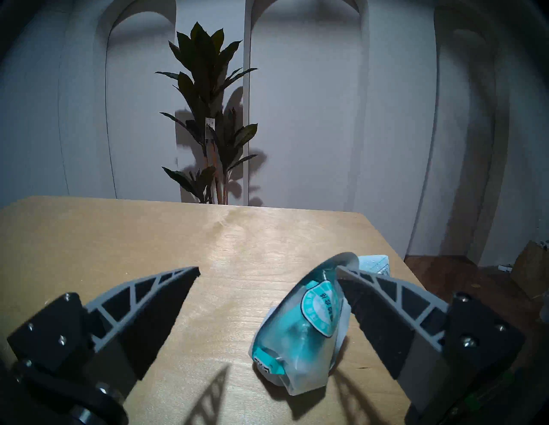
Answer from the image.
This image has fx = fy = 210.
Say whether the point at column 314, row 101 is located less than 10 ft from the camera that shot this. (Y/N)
Y.
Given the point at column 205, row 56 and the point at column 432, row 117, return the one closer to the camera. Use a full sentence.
Between the point at column 205, row 56 and the point at column 432, row 117, the one closer to the camera is the point at column 205, row 56.
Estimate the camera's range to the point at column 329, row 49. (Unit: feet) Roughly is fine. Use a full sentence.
Judging by eye, the point at column 329, row 49 is 4 ft from the camera.
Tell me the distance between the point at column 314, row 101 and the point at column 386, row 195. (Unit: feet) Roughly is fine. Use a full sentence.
The vector from the point at column 314, row 101 to the point at column 386, row 195 has a length of 3 ft.
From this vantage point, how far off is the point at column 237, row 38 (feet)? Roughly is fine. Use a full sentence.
The camera is separated from the point at column 237, row 38 by 4 ft.
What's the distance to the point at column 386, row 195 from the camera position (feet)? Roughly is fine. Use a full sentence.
In this image, the depth of the point at column 386, row 195 is roughly 5 ft.
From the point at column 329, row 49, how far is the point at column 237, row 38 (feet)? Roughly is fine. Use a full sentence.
The direct distance between the point at column 329, row 49 and the point at column 237, row 38 works out to 2 ft.
